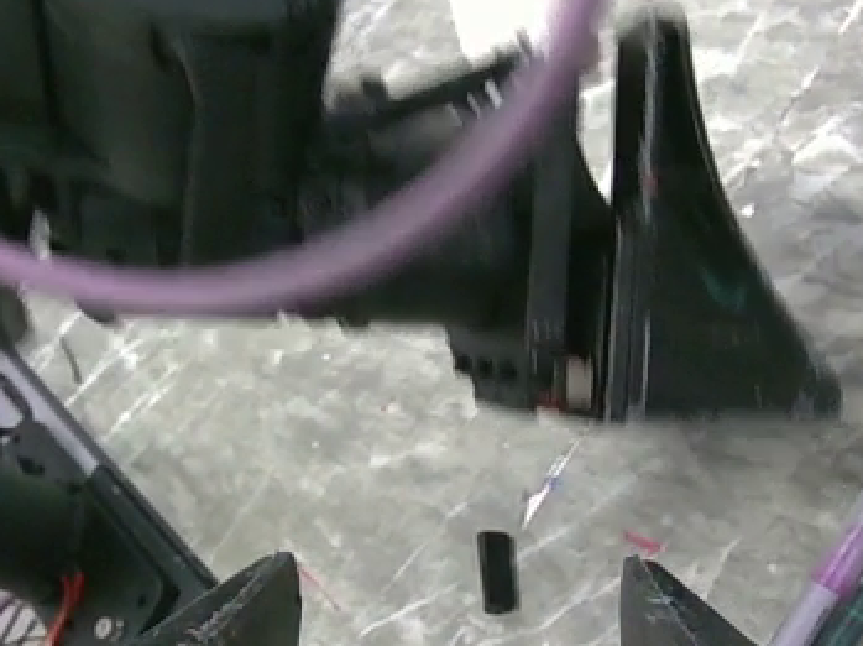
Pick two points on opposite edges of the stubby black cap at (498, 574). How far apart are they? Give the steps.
Real size ≈ 3.2 cm
Edge pixels: (498, 530), (498, 615)
Apparent size = 615 - 530 = 85 px
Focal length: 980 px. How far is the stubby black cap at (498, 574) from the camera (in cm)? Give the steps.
Depth = focal length × real size / apparent size = 980 × 3.2 / 85 = 36.9 cm
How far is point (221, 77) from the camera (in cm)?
16.4
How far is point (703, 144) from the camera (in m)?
0.24
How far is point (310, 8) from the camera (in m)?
0.16
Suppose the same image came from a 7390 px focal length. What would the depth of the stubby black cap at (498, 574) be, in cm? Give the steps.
Depth = focal length × real size / apparent size = 7390 × 3.2 / 85 = 278.2 cm
